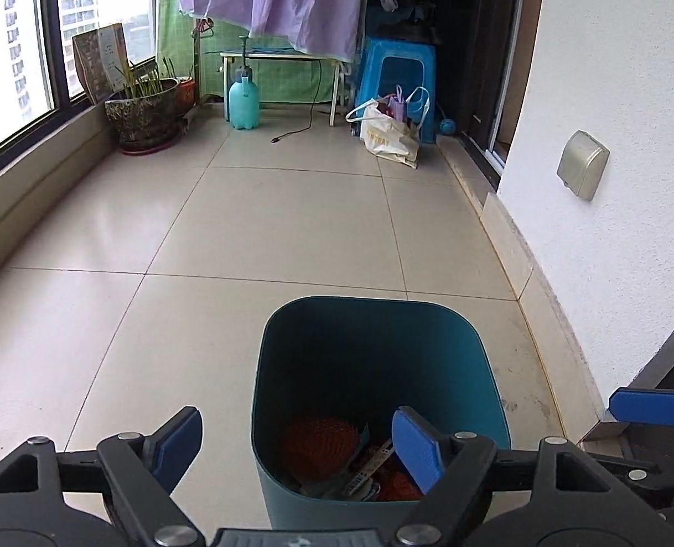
So how far away from us is point <603, 408> in this picture in m? A rough figure will do. -> 0.56 m
Determine whether point <508, 238> or point <439, 357> is closer to the camera. -> point <439, 357>
Which lies at the greater depth: point <281, 279> or point <158, 171>? -> point <158, 171>
does point <555, 88> sit closer to the lens than point <409, 429> does
Reply YES or NO. -> NO
From point <555, 88>, how far is point <281, 279> in m? A rough figure will do. -> 0.77 m
